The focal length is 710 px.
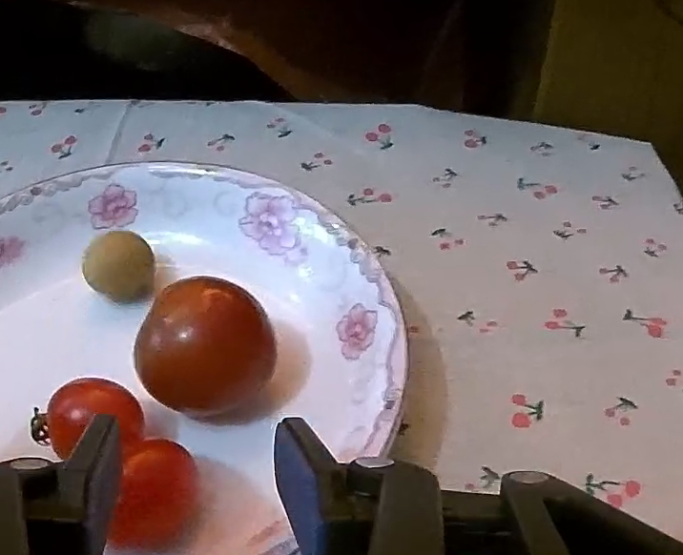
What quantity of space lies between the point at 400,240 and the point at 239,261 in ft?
0.228

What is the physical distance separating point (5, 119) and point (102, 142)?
0.070 m

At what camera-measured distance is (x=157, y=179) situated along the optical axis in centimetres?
26.9

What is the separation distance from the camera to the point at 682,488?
0.689 feet

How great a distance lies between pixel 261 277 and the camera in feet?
0.842

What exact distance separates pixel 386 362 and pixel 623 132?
0.232 m

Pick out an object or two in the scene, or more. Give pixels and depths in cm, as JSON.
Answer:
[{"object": "small brown-green round fruit", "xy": [118, 265], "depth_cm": 24.1}, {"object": "large dark red tomato", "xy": [204, 346], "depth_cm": 20.1}]

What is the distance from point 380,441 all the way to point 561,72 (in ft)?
0.800

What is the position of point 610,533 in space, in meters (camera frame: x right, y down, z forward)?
(0.035, 0.031, 0.080)

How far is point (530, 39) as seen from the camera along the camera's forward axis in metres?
0.364

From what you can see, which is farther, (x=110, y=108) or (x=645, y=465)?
(x=110, y=108)

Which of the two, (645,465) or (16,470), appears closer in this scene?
(16,470)

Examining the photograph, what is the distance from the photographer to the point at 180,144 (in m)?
0.336

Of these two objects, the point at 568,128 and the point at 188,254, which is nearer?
the point at 188,254

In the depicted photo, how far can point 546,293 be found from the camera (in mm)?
272

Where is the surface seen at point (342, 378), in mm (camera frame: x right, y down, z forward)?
(1, 31, 220)

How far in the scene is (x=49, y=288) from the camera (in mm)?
253

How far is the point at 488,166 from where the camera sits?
0.328 meters
